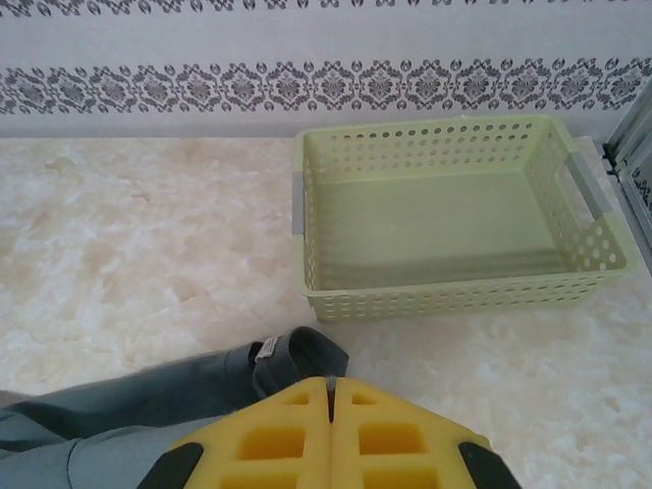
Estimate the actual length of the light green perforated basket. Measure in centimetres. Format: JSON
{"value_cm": 30.0}
